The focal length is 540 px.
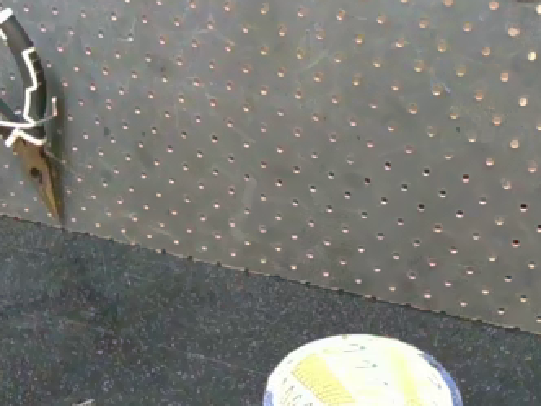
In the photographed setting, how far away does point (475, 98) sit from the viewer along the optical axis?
1.026 feet

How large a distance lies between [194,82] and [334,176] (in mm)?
120

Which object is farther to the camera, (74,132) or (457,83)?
(74,132)

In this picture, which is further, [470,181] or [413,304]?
[413,304]

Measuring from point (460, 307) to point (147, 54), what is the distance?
28.6 cm

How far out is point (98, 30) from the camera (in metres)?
0.414

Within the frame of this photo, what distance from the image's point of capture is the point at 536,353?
32.6 centimetres

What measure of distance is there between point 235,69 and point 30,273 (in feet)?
0.745

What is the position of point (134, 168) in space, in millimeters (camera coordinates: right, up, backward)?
(-105, 26, -445)

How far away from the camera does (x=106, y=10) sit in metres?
0.405

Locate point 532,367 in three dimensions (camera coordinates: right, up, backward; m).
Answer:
(0.167, -0.105, -0.314)

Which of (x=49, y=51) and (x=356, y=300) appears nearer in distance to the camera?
(x=356, y=300)

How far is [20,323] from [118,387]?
0.102m

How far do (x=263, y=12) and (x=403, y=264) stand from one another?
193 millimetres

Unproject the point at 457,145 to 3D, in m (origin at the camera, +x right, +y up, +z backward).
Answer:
(0.118, 0.036, -0.327)

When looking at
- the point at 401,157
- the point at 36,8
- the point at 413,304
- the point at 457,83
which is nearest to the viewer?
the point at 457,83

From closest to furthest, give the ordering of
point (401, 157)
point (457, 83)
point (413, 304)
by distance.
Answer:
point (457, 83), point (401, 157), point (413, 304)

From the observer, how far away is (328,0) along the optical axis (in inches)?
13.15

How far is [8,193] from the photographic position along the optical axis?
0.516m

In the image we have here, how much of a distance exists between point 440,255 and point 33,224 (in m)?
0.364

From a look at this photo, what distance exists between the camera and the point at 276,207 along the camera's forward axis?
0.400 meters

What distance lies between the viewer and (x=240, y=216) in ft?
1.366

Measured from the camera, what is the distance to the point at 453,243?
34.9 centimetres
